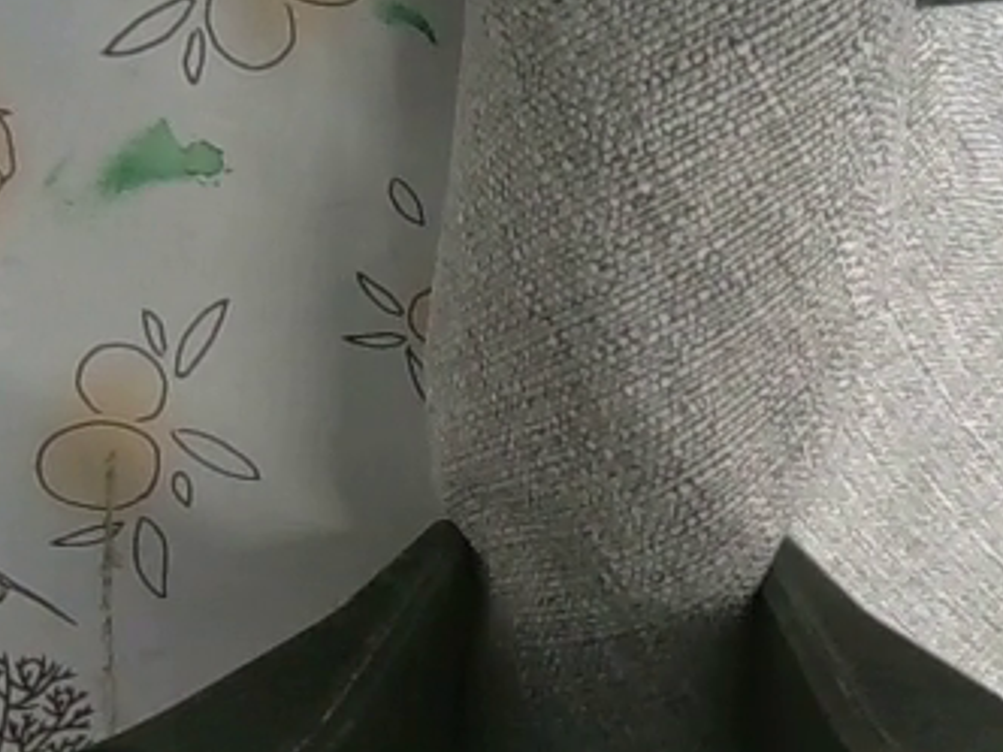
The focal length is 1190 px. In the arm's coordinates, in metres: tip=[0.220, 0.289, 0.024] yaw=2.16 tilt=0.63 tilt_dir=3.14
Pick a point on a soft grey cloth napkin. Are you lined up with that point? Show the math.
Soft grey cloth napkin: at (829, 261)
Spot straight below the gripper: (600, 546)
Error right in the image ≈ 0.015 m
Error up in the image ≈ 0.040 m
Image right, in the arm's axes = (cos(yaw), sin(yaw)) = (cos(2.16), sin(2.16)) = (-0.556, 0.831)
Image up, in the arm's axes = (-sin(yaw), cos(yaw)) = (-0.831, -0.556)
Move = error right · image right + error up · image up = 0.015 · (-0.556, 0.831) + 0.040 · (-0.831, -0.556) = (-0.042, -0.010) m
New position = tip + move = (0.220, 0.289) + (-0.042, -0.010) = (0.178, 0.279) m
Distance to move = √((-0.042)² + (-0.010)²) = 0.043 m
Lined up (within 0.02 m)? 0.043 ≥ 0.02, so no
